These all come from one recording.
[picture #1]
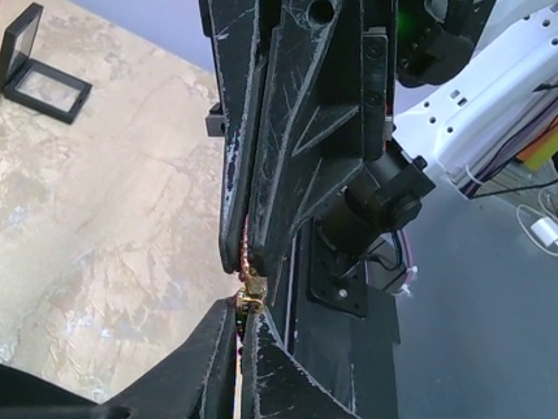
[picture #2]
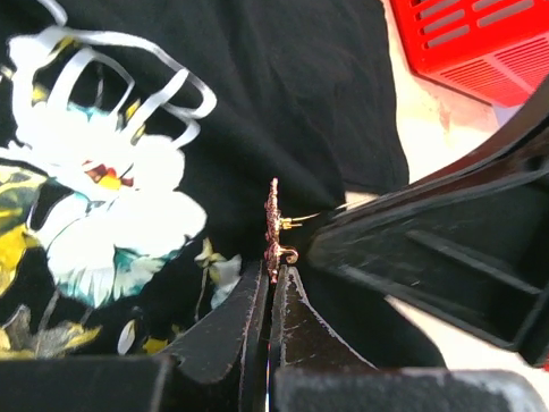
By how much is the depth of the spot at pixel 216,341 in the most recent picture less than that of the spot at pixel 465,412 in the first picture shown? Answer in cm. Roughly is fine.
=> 42cm
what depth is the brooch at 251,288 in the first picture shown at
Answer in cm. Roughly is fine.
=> about 14cm
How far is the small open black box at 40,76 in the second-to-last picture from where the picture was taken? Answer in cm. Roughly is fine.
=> about 54cm
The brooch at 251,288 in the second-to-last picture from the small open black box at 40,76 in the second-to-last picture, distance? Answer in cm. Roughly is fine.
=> about 50cm
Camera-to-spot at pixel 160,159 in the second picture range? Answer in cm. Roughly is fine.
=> about 16cm
